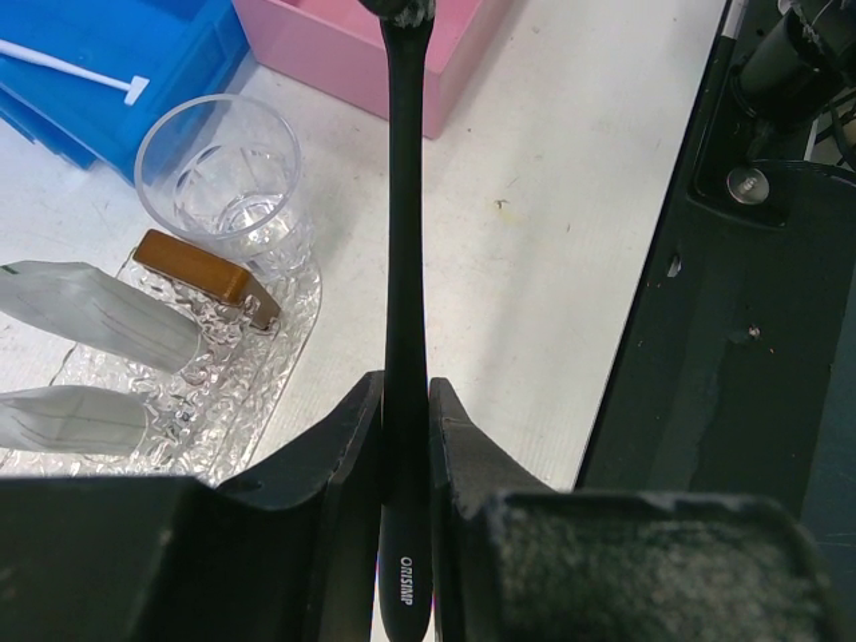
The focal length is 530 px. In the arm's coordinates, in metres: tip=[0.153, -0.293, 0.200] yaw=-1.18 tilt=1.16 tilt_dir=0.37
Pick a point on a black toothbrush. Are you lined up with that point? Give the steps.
Black toothbrush: at (405, 582)
Going straight down, the gripper lands at: (407, 387)
Error right in the picture ≈ 0.000 m
Error up in the picture ≈ -0.047 m
Picture right, in the arm's axes = (cos(yaw), sin(yaw)) = (cos(-1.18), sin(-1.18)) = (0.381, -0.925)
Picture up, in the arm's axes = (-sin(yaw), cos(yaw)) = (0.925, 0.381)
Move = error right × picture right + error up × picture up = 0.000 × (0.381, -0.925) + (-0.047) × (0.925, 0.381) = (-0.043, -0.018) m
New position = tip + move = (0.153, -0.293) + (-0.043, -0.018) = (0.110, -0.311) m
Distance to move = √((-0.043)² + (-0.018)²) = 0.047 m
Lined up (within 0.02 m)? 0.047 ≥ 0.02, so no
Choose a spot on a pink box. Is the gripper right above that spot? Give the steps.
Pink box: at (325, 43)
Going straight down, the gripper lands at: (407, 387)
Error right in the picture ≈ -0.057 m
Error up in the picture ≈ 0.234 m
Picture right, in the arm's axes = (cos(yaw), sin(yaw)) = (cos(-1.18), sin(-1.18)) = (0.381, -0.925)
Picture up, in the arm's axes = (-sin(yaw), cos(yaw)) = (0.925, 0.381)
Move = error right × picture right + error up × picture up = -0.057 × (0.381, -0.925) + 0.234 × (0.925, 0.381) = (0.195, 0.142) m
New position = tip + move = (0.153, -0.293) + (0.195, 0.142) = (0.348, -0.151) m
Distance to move = √(0.195² + 0.142²) = 0.241 m
Lined up (within 0.02 m)? 0.241 ≥ 0.02, so no
